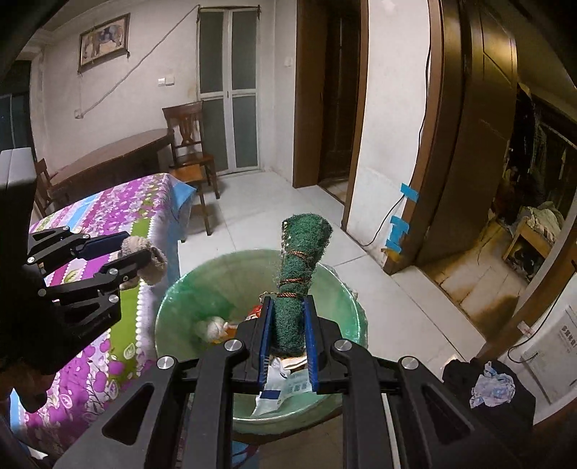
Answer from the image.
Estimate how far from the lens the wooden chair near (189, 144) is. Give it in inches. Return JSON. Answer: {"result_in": 78.5}
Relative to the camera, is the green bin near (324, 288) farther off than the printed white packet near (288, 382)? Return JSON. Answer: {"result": true}
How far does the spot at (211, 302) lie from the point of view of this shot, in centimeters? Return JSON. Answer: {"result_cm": 33.4}
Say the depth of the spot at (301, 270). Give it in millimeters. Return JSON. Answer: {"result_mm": 130}
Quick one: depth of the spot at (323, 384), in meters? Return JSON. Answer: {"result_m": 0.062}
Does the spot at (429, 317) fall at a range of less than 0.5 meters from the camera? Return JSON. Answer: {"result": false}
